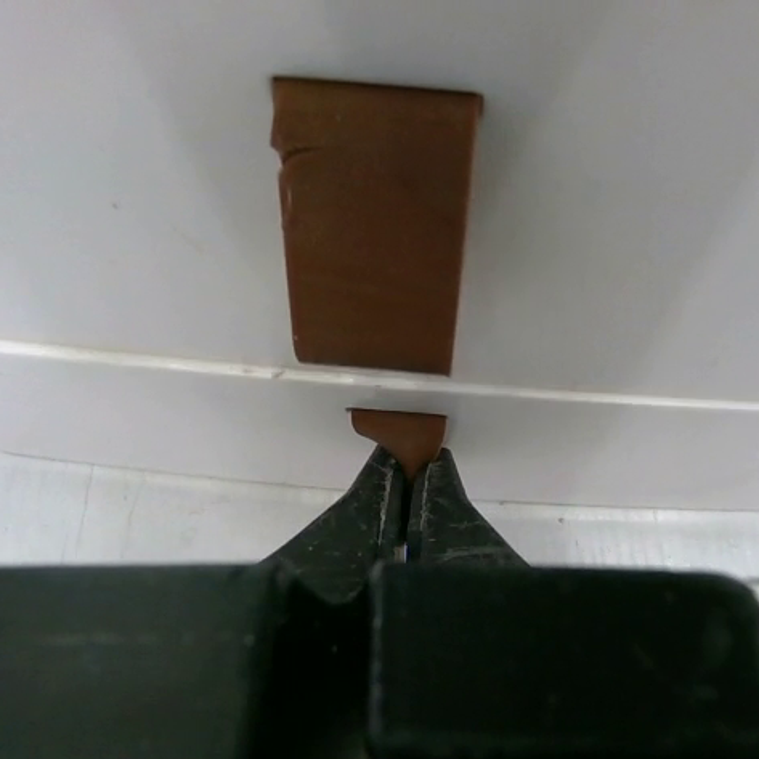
### the larger brown handle located at (373, 227), width
Measure in centimetres.
2.2 centimeters.

### Quick one: depth of the larger brown handle located at (373, 227)? Measure in centimetres.
7.5 centimeters.

